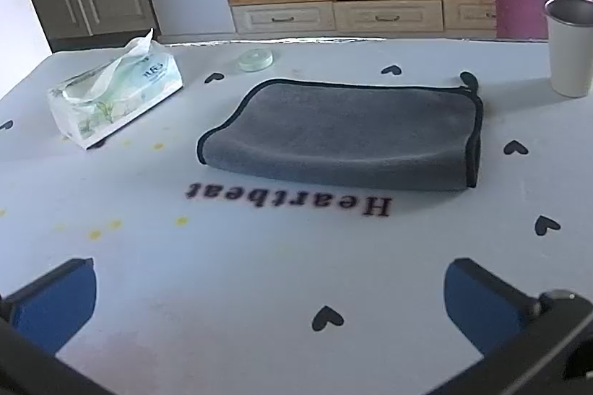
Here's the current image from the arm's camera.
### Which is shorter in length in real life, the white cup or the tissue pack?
the white cup

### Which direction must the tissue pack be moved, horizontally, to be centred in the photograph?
right

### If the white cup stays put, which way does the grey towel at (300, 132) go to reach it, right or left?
right

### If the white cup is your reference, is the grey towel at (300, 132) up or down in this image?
down

